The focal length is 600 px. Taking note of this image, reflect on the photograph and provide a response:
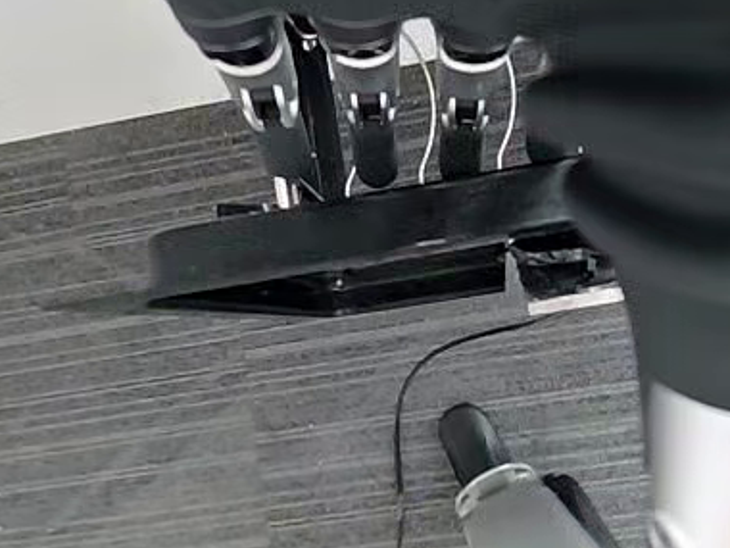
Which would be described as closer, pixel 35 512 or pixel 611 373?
pixel 611 373

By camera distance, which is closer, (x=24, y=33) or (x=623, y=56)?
(x=623, y=56)

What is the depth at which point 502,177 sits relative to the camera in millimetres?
138

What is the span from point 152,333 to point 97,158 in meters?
0.236

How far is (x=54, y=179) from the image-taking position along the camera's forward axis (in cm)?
84.7

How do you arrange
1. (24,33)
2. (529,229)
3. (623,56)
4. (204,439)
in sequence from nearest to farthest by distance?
(623,56), (529,229), (24,33), (204,439)

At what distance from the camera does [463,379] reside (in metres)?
0.699

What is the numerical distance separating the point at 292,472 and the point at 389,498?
123 mm

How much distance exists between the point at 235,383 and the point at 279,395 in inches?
2.27

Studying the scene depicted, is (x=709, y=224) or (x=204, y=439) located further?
(x=204, y=439)

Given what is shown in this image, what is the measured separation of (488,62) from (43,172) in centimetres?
82.7

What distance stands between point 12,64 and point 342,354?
1.481ft

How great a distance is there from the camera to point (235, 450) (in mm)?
757

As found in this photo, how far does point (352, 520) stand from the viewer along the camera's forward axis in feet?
2.345

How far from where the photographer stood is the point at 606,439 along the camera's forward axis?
654 millimetres

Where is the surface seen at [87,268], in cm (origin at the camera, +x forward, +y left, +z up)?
(82.6, 34.6, 0.3)

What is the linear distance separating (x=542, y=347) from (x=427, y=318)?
0.472ft

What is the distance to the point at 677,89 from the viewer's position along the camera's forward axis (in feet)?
0.157

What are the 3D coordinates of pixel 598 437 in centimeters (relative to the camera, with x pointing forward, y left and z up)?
(65.6, -27.2, -19.4)

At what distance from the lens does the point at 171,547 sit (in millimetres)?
764

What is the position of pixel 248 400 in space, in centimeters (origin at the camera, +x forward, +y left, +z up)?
(75.9, 14.2, -15.9)

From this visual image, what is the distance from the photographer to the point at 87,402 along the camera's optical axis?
80.8 centimetres

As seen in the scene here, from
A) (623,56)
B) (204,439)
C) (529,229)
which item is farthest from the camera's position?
(204,439)
